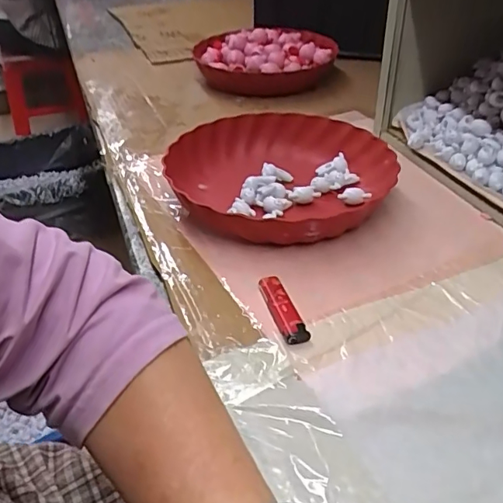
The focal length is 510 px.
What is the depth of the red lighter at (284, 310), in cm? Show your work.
Edges: (264, 277), (300, 344)
Actual span ~ 6.1 cm
Span in pixels = sqrt((300 - 264)**2 + (344 - 277)**2) = 76 px
Distance = focal length * actual span / span in pixels = 510 * 6.1 / 76 = 40.9 cm
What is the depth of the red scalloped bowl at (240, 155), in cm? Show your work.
Edges: (163, 169), (400, 169)
Actual span ~ 26.0 cm
Span in pixels = 400 - 163 = 237 px
Distance = focal length * actual span / span in pixels = 510 * 26.0 / 237 = 55.9 cm
